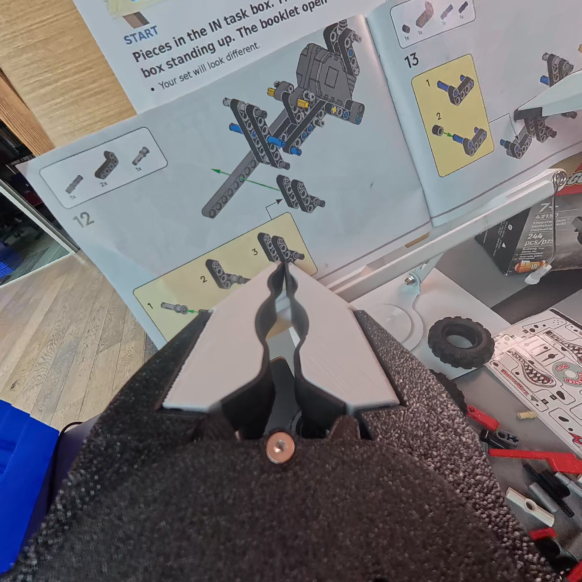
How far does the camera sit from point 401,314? About 12.0 in
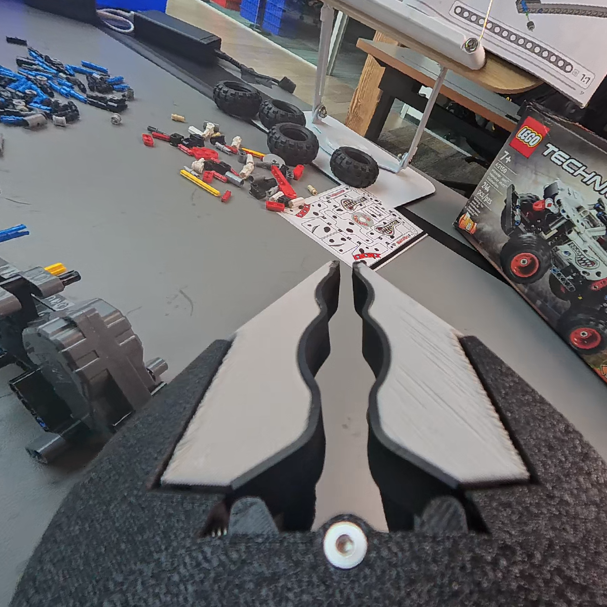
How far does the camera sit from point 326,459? About 7.3 in
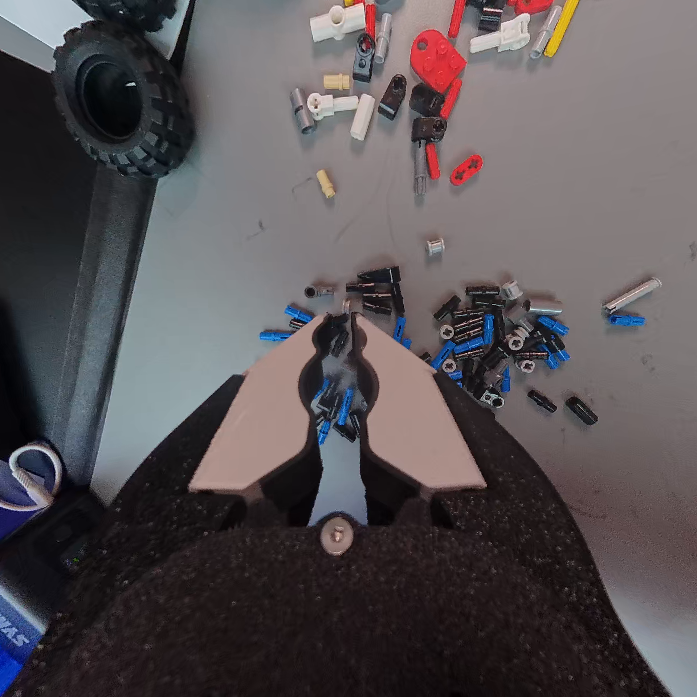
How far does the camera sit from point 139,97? About 5.8 in
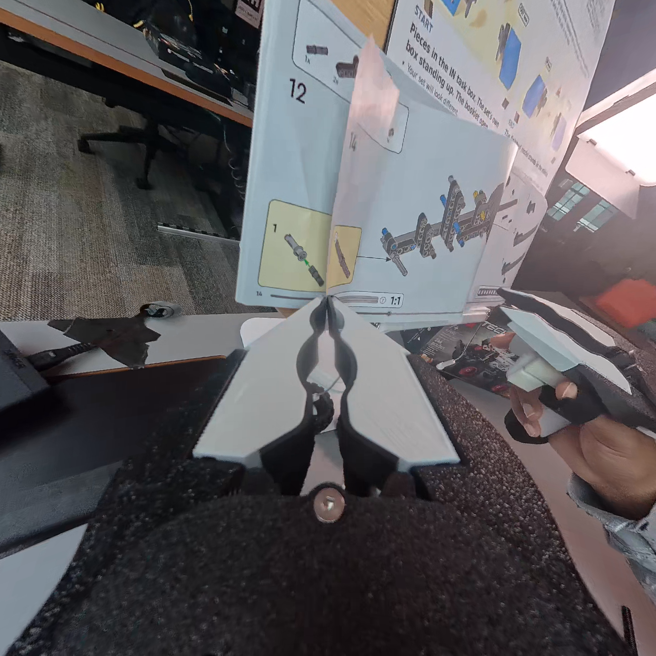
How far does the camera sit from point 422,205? About 7.0 in
